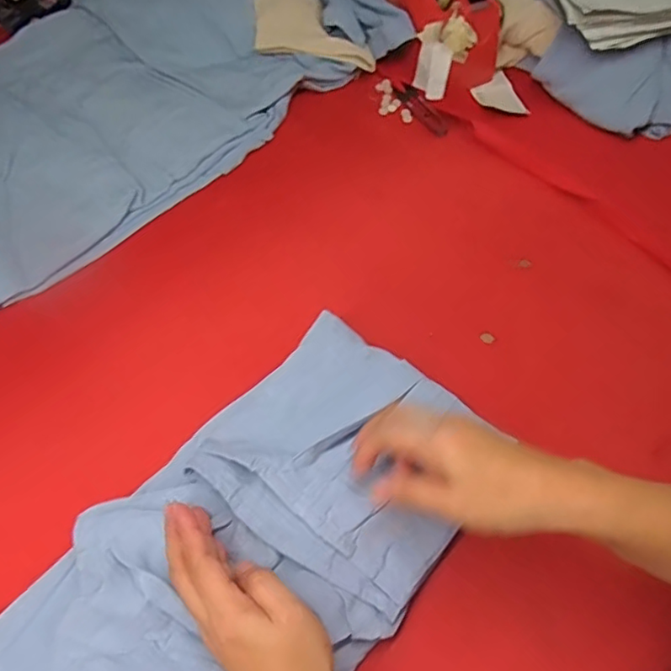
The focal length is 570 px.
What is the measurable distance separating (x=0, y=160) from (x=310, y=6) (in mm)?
399

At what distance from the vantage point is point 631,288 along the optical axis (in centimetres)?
55.3

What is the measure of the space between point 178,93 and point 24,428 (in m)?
0.420

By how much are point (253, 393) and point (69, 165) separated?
35.3cm

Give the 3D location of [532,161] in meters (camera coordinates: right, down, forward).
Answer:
(0.216, -0.190, 0.635)

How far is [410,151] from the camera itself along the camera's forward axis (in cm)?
65.7

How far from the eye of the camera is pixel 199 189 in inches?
24.18

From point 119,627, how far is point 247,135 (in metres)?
0.507

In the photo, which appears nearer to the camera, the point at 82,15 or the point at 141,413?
the point at 141,413

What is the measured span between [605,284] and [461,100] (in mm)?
295

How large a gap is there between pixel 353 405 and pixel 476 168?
0.324m

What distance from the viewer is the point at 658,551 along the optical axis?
31.3 centimetres

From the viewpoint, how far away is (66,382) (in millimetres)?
510

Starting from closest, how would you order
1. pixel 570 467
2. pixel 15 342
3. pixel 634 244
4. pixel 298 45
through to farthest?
pixel 570 467 < pixel 15 342 < pixel 634 244 < pixel 298 45

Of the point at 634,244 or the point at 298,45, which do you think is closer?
the point at 634,244

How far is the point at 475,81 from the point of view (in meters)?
0.711

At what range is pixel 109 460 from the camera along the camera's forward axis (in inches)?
19.50

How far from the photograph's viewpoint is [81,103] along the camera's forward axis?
0.672m

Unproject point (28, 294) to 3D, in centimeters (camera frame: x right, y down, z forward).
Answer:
(-28.8, -3.8, 53.6)

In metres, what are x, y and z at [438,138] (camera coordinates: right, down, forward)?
(0.117, -0.223, 0.660)

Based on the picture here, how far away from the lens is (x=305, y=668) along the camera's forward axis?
1.030 ft

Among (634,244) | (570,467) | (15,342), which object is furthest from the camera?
(634,244)

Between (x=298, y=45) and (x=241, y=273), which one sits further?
(x=298, y=45)
